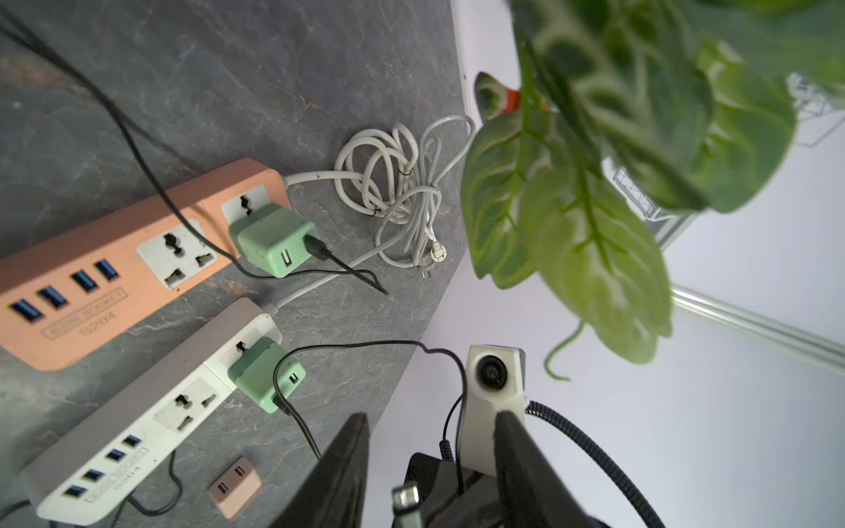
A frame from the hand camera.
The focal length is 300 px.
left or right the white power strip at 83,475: Left.
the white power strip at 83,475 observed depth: 18.4 centimeters.
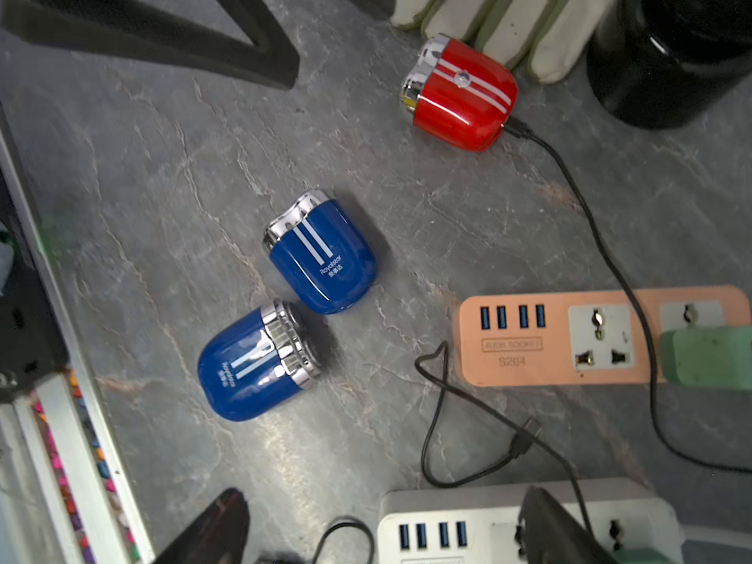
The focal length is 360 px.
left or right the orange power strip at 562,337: Right.
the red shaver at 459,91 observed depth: 22.4 centimeters.
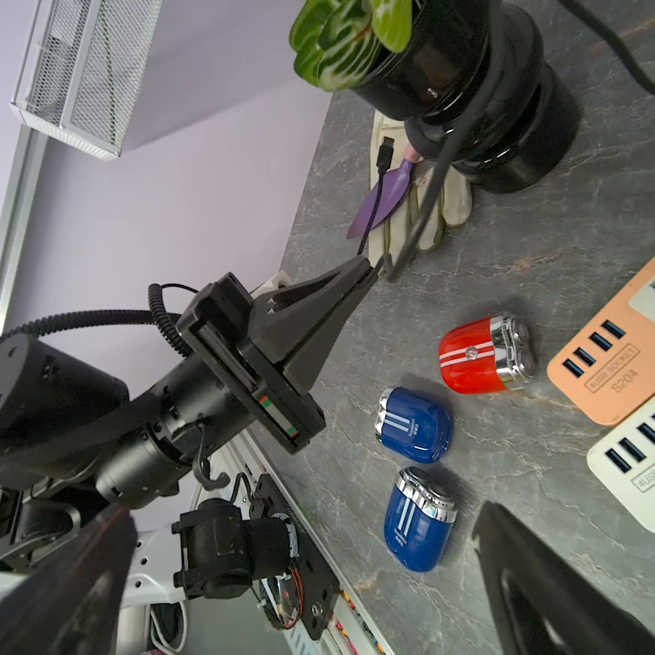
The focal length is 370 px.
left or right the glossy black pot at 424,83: Right.
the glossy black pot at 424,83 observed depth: 23.1 centimeters.
